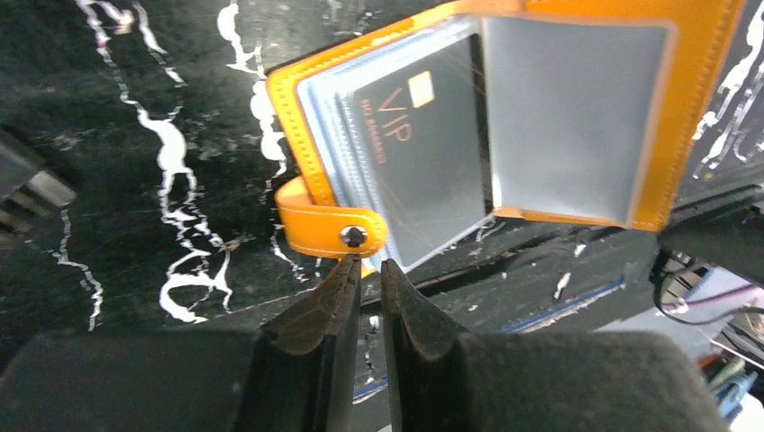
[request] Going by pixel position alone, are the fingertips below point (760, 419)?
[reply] no
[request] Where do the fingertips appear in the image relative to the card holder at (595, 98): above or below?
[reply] below
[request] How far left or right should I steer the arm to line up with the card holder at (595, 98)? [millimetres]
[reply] right: 83 mm
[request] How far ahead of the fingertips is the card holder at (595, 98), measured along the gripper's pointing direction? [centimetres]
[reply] 4.3 cm
